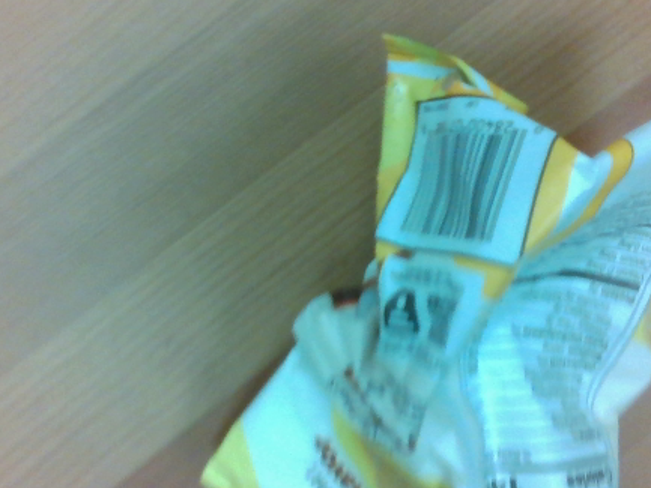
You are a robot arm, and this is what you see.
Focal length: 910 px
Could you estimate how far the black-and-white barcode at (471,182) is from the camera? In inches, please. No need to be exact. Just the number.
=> 6
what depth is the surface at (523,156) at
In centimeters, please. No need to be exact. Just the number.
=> 16
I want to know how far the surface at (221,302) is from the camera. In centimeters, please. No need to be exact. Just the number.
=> 22
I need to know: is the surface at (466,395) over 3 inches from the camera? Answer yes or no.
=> yes
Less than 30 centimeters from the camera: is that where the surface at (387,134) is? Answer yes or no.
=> yes
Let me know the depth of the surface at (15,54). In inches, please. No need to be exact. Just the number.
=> 8
